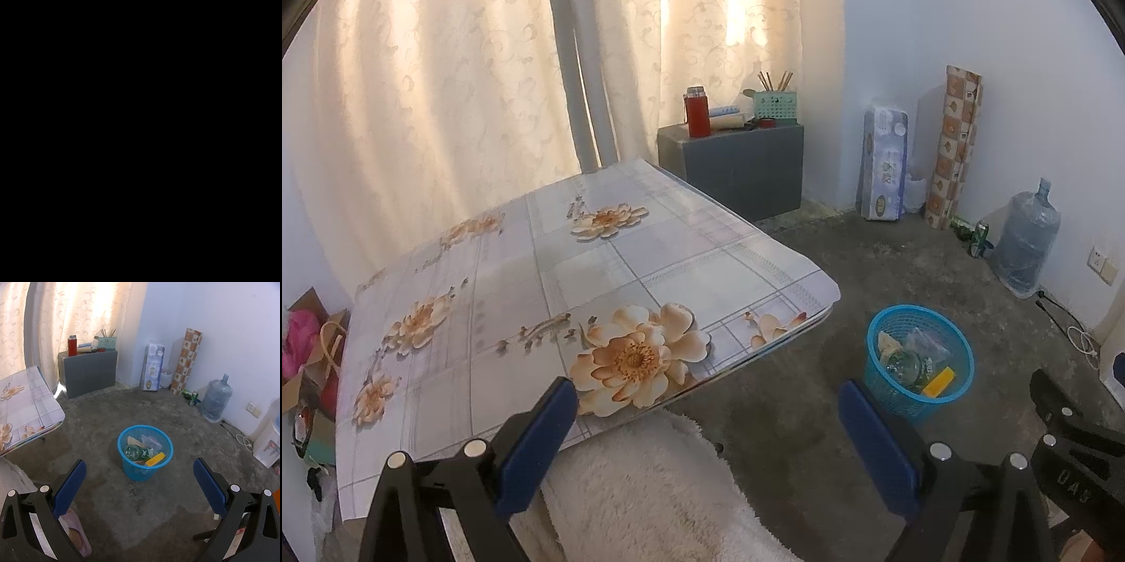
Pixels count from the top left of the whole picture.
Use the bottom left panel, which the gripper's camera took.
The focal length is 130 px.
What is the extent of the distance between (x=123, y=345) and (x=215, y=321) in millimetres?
1061

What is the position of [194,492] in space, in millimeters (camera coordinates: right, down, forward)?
(306, 400, 637)

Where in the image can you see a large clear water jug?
[216,400]

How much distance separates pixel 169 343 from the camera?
4.656ft

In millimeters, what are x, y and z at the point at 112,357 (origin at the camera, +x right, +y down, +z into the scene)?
(-273, -637, 1189)

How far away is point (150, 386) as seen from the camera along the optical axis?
1415 mm

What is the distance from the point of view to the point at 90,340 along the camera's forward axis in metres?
1.21

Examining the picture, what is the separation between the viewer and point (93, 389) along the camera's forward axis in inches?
50.15

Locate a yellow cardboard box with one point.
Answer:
(155,458)

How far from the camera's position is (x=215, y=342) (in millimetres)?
1069

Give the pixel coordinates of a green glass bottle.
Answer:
[137,451]

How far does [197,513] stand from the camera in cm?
54.0

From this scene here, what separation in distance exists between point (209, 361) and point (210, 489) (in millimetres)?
1531

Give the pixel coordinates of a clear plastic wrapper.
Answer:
(150, 442)

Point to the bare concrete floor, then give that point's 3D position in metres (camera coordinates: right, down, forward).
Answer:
(115,416), at (-0.195, -0.046, 1.045)

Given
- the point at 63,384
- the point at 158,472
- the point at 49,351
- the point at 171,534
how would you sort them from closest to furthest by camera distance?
the point at 171,534 → the point at 158,472 → the point at 49,351 → the point at 63,384

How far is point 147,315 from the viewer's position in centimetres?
100.4

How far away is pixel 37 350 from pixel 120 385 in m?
0.99

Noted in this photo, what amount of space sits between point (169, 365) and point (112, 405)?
0.98 metres

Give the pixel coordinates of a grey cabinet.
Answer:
(91, 372)

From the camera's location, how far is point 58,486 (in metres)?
0.07

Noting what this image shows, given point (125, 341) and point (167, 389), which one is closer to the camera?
point (125, 341)

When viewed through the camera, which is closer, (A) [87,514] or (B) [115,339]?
(A) [87,514]
